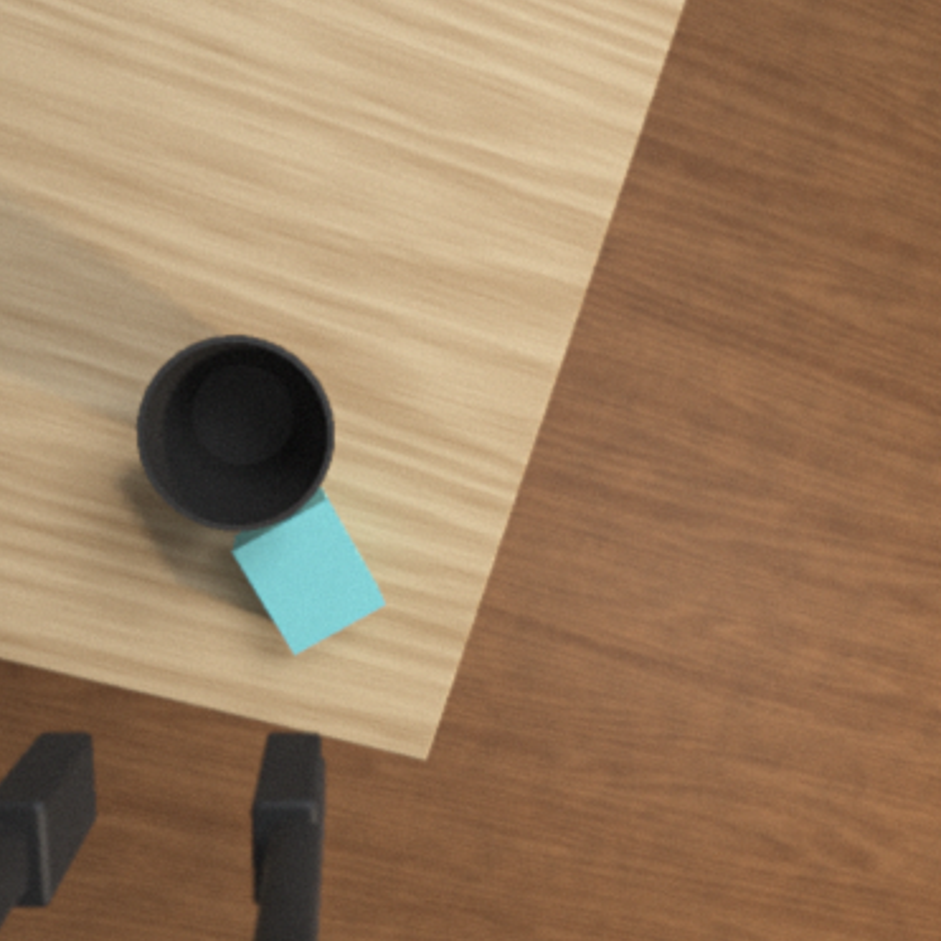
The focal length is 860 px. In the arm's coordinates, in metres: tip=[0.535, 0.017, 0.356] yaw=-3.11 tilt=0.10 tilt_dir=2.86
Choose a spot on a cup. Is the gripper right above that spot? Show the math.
Cup: at (234, 432)
Where the gripper would land: (247, 435)
Offset right in the image: about -0.007 m
Offset up in the image: about 0.001 m
Image right, in the arm's axes = (cos(yaw), sin(yaw)) = (cos(-3.11), sin(-3.11)) = (-1.000, -0.032)
Image up, in the arm's axes = (-sin(yaw), cos(yaw)) = (0.032, -1.000)
Move = offset right * image right + offset up * image up = -0.007 * (-1.000, -0.032) + 0.001 * (0.032, -1.000) = (0.007, -0.001) m
New position = tip + move = (0.535, 0.017) + (0.007, -0.001) = (0.542, 0.016) m
Distance to move = sqrt(0.007^2 + (-0.001)^2) = 0.007 m
Lined up (within 0.02 m)? 0.007 < 0.02, so yes
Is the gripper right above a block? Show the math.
Block: at (308, 574)
Where the gripper would land: (247, 435)
Offset right in the image: about 0.031 m
Offset up in the image: about -0.070 m
Image right, in the arm's axes = (cos(yaw), sin(yaw)) = (cos(-3.11), sin(-3.11)) = (-1.000, -0.032)
Image up, in the arm's axes = (-sin(yaw), cos(yaw)) = (0.032, -1.000)
Move = offset right * image right + offset up * image up = 0.031 * (-1.000, -0.032) + (-0.070) * (0.032, -1.000) = (-0.033, 0.069) m
New position = tip + move = (0.535, 0.017) + (-0.033, 0.069) = (0.502, 0.086) m
Distance to move = sqrt((-0.033)^2 + 0.069^2) = 0.076 m
Lined up (within 0.02 m)? 0.076 >= 0.02, so no
